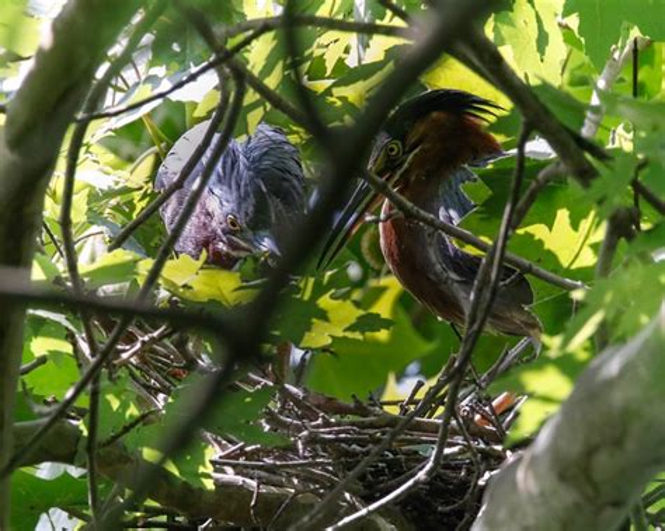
To fit around the adult green heron located at (437, 188), the fingers should spread thirteen centimetres.
